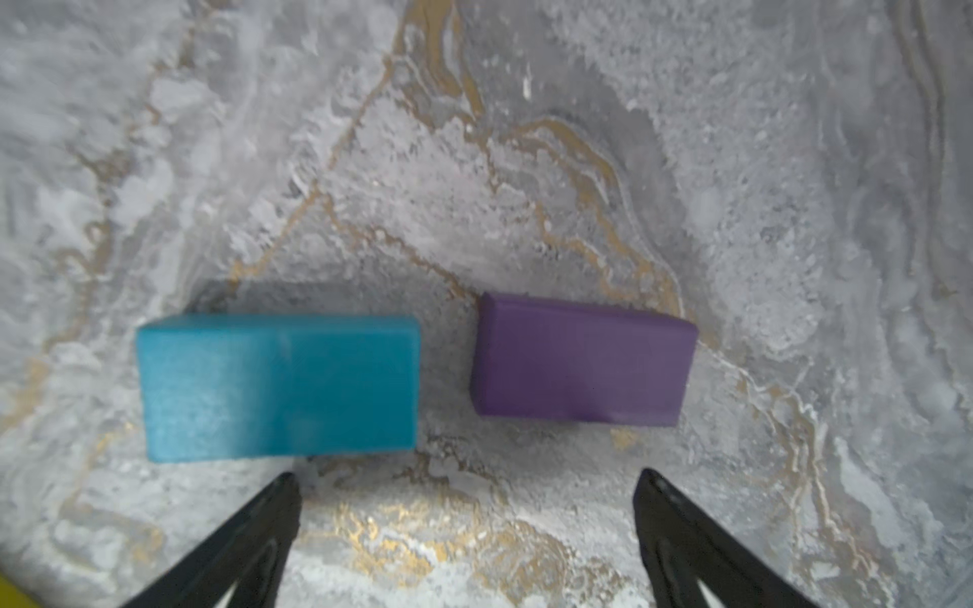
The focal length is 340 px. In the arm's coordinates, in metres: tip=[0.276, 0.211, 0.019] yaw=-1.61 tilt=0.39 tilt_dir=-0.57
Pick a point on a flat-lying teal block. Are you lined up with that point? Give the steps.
Flat-lying teal block: at (255, 385)
Where the gripper would land: (466, 463)
Error right in the image ≈ -0.051 m
Error up in the image ≈ 0.035 m
Image right, in the arm's axes = (cos(yaw), sin(yaw)) = (cos(-1.61), sin(-1.61)) = (-0.039, -0.999)
Image up, in the arm's axes = (-sin(yaw), cos(yaw)) = (0.999, -0.039)
Move = error right · image right + error up · image up = -0.051 · (-0.039, -0.999) + 0.035 · (0.999, -0.039) = (0.037, 0.050) m
Goal = tip + move = (0.276, 0.211) + (0.037, 0.050) = (0.313, 0.261) m
Distance to move = √(0.037² + 0.050²) = 0.062 m
Lined up (within 0.02 m)? 0.062 ≥ 0.02, so no
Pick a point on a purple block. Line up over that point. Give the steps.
Purple block: at (565, 362)
Where the gripper would land: (466, 463)
Error right in the image ≈ 0.025 m
Error up in the image ≈ 0.035 m
Image right, in the arm's axes = (cos(yaw), sin(yaw)) = (cos(-1.61), sin(-1.61)) = (-0.039, -0.999)
Image up, in the arm's axes = (-sin(yaw), cos(yaw)) = (0.999, -0.039)
Move = error right · image right + error up · image up = 0.025 · (-0.039, -0.999) + 0.035 · (0.999, -0.039) = (0.034, -0.026) m
Goal = tip + move = (0.276, 0.211) + (0.034, -0.026) = (0.310, 0.185) m
Distance to move = √(0.034² + (-0.026)²) = 0.043 m
Lined up before the move (within 0.02 m)? 0.043 ≥ 0.02, so no
